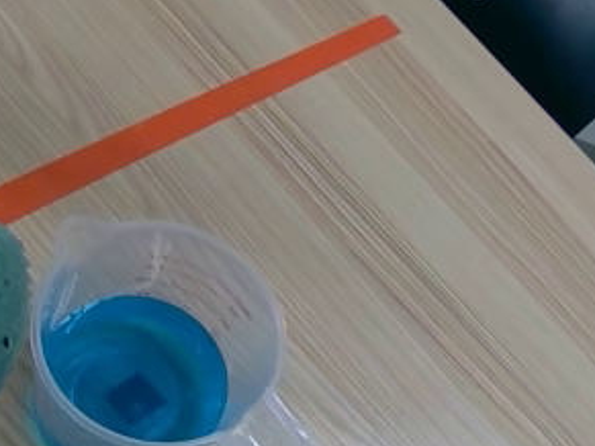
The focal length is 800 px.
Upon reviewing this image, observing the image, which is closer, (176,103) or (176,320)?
(176,320)

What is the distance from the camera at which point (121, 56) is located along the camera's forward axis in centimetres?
47.4

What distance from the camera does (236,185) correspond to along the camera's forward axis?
1.497 feet

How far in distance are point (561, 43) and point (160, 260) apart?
481 mm

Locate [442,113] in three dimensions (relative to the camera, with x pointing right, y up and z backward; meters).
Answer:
(0.101, 0.076, -0.548)

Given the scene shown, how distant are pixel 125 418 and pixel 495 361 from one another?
213 millimetres

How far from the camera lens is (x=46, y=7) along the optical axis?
18.63 inches

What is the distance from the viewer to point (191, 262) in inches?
13.28

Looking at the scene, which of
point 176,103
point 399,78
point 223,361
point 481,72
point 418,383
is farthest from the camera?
point 481,72

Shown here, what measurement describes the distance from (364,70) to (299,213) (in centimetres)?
13.4

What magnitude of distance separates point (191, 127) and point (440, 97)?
187 millimetres

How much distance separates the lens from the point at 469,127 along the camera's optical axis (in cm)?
55.1

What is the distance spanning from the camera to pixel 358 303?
0.445 m

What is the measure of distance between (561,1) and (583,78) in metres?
0.072

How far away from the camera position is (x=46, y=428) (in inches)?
12.92

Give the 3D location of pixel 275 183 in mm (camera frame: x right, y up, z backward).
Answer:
(-12, 23, -467)

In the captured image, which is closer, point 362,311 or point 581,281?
point 362,311

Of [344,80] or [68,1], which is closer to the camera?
[68,1]

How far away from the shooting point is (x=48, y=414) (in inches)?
12.10

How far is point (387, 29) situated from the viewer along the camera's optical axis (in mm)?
573

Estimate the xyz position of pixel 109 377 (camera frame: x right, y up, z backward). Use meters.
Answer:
(-0.081, -0.068, -0.365)

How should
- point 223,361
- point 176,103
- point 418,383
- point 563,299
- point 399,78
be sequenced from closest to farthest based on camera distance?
point 223,361 < point 418,383 < point 176,103 < point 563,299 < point 399,78

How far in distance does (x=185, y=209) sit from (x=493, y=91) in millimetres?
266
